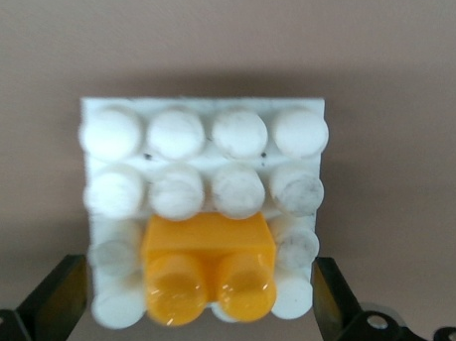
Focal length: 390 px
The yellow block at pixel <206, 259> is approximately 38 millimeters in width.
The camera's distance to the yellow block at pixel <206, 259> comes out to 165 millimeters.
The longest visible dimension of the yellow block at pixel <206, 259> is 54 millimeters.
